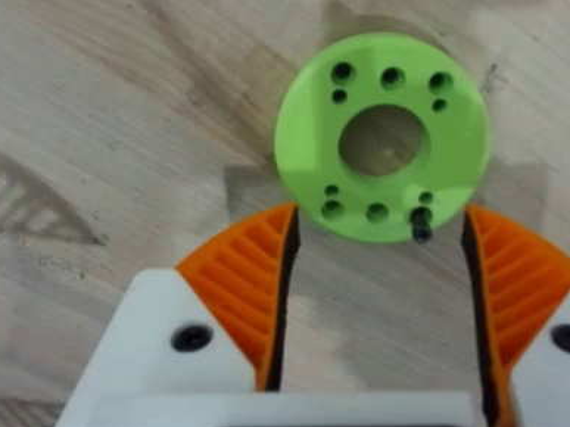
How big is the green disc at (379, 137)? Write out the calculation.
Actual span ≈ 8.4 cm
Edge pixels: (276, 137), (486, 137)
Apparent span = 486 − 276 = 210 px
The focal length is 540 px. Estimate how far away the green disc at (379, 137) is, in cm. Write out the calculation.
Distance from the camera = focal length × actual span / apparent span = 540 × 8.4 / 210 = 21.6 cm
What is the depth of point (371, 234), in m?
0.23
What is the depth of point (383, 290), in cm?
26.7
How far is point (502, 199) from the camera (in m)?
0.25
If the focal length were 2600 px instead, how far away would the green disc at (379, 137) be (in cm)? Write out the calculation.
Distance from the camera = focal length × actual span / apparent span = 2600 × 8.4 / 210 = 104.0 cm
